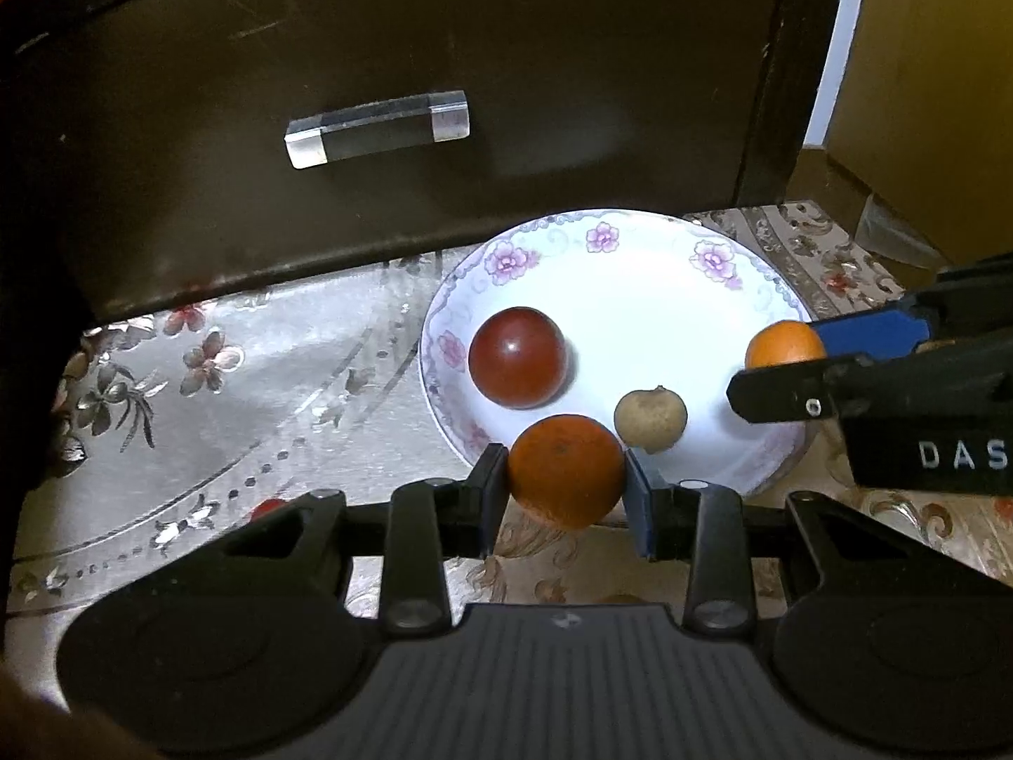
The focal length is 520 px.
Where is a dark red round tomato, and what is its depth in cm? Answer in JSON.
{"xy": [517, 354], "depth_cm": 20.6}
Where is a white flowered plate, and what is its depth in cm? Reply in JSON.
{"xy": [653, 300], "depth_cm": 27.2}
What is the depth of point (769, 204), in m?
0.342
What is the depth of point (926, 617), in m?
0.047
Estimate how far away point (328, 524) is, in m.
0.081
